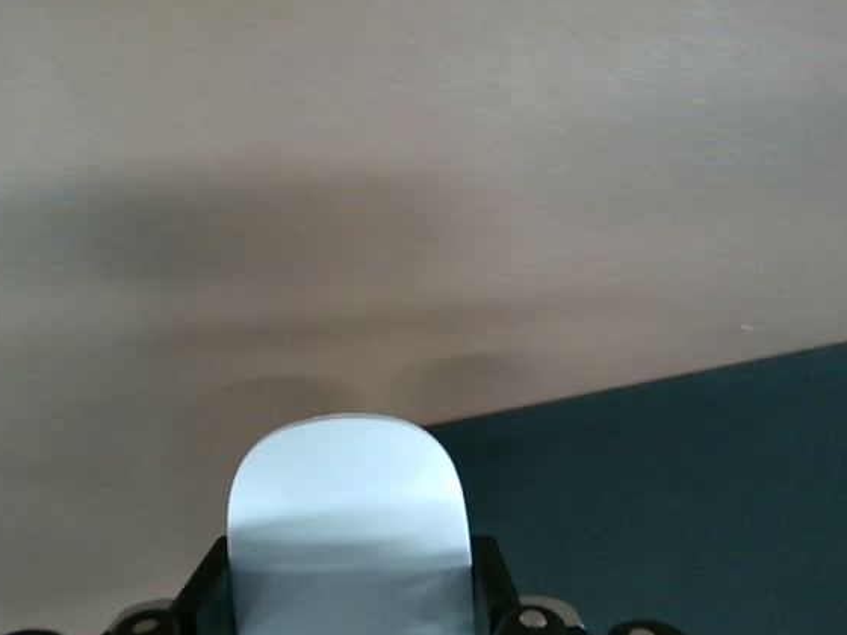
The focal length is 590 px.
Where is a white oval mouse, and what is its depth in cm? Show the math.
Position in the image: (348, 531)
Edge pixels: (230, 563), (469, 551)
Size in pixels = √((469 - 230)² + (563 - 551)²) = 239 px
True size ≈ 5.8 cm
Distance from the camera = focal length · true size / size in pixels = 590 · 5.8 / 239 = 14.3 cm
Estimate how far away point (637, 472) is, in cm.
20.5
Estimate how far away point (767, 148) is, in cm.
17.4
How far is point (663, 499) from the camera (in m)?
0.21
